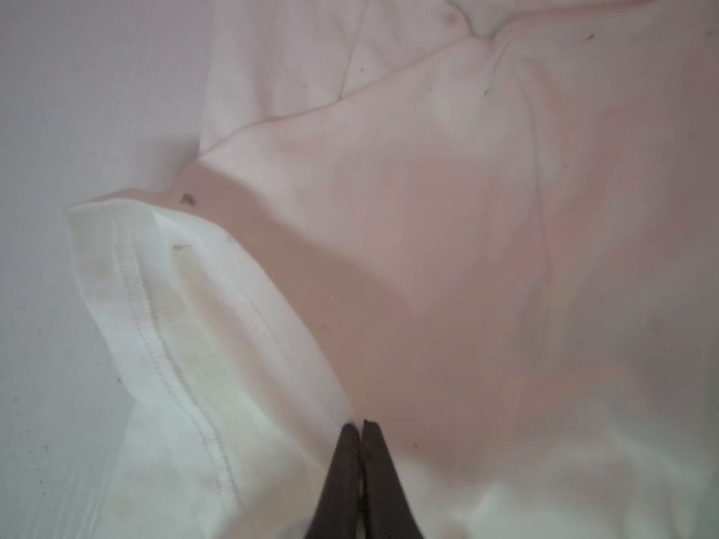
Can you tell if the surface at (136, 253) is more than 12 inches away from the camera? no
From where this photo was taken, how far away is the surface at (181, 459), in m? about 0.124 meters
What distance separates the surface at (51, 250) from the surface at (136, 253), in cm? about 5.9 centimeters
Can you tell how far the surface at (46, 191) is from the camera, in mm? about 143 millimeters
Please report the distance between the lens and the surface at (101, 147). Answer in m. about 0.142 meters
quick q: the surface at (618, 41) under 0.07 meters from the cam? no
